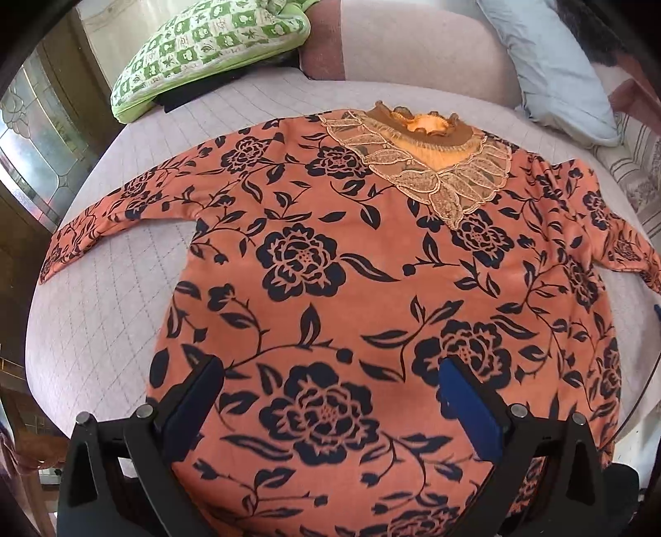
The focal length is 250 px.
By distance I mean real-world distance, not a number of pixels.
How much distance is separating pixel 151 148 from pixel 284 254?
0.352m

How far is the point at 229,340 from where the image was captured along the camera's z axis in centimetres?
16.0

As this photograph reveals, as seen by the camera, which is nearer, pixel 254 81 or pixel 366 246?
pixel 366 246

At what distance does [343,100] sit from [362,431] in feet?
1.354

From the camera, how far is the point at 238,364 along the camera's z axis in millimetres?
153

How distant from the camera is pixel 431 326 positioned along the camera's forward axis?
15.9 centimetres

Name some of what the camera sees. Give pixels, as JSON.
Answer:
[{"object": "green pillow", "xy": [206, 54]}]

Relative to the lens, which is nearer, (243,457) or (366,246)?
(243,457)

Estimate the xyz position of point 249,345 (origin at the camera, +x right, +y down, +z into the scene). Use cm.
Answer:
(-5.2, 4.0, 15.9)

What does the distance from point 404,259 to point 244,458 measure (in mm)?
179

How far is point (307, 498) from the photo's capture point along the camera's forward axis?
115mm

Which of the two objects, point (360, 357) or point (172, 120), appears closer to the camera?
point (360, 357)

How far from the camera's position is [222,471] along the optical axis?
120 mm

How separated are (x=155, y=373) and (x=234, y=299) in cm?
8.4

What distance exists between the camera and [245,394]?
0.145 metres

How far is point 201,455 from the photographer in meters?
0.124

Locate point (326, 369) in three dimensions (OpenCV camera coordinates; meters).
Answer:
(-0.001, 0.052, 0.152)

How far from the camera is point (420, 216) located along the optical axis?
7.99 inches
